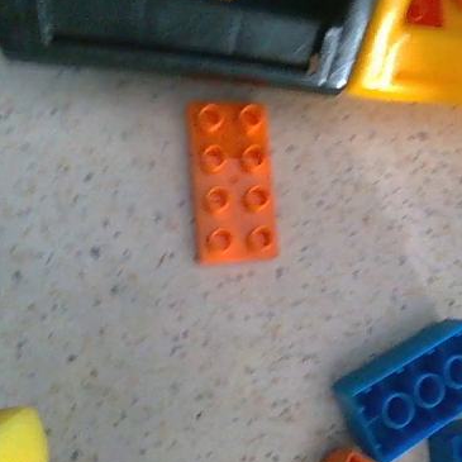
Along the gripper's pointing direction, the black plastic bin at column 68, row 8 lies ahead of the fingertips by 10 centimeters.
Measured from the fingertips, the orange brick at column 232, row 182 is 12 centimeters away.
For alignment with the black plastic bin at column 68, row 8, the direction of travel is left.
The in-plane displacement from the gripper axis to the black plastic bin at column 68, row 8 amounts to 7 centimeters to the left and 7 centimeters up.
